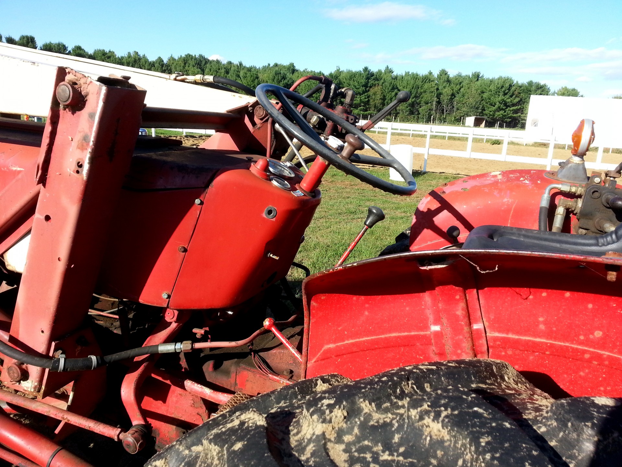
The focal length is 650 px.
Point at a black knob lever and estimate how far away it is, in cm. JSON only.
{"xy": [369, 225], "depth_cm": 189.1}
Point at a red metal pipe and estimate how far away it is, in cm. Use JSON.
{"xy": [148, 364], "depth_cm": 164.5}
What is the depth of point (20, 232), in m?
1.59
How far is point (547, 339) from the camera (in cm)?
130.2
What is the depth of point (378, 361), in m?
1.42
